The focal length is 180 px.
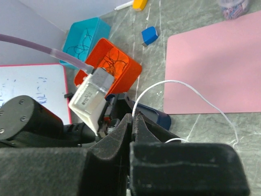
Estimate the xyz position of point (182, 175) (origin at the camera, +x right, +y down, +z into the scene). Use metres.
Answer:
(0.009, 0.013, 0.030)

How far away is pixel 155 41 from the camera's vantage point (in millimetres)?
512

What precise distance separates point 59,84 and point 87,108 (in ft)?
1.726

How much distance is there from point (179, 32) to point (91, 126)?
0.372 metres

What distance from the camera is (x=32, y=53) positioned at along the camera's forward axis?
2.628 ft

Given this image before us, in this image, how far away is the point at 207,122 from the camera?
1.196 feet

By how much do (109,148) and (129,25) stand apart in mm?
588

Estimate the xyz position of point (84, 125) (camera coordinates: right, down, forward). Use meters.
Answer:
(-0.066, 0.040, 0.263)

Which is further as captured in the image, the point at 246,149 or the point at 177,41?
the point at 177,41

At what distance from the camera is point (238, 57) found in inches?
14.06

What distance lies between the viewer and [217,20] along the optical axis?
40.8 centimetres

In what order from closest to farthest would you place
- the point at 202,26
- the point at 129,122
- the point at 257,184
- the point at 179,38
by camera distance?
the point at 129,122, the point at 257,184, the point at 202,26, the point at 179,38

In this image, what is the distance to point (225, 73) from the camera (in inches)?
14.35

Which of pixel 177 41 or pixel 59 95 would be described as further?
pixel 59 95

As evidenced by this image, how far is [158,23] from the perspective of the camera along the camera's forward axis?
1.721 ft

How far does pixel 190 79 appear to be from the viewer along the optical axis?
0.410m

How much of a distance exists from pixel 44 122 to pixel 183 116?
0.290m
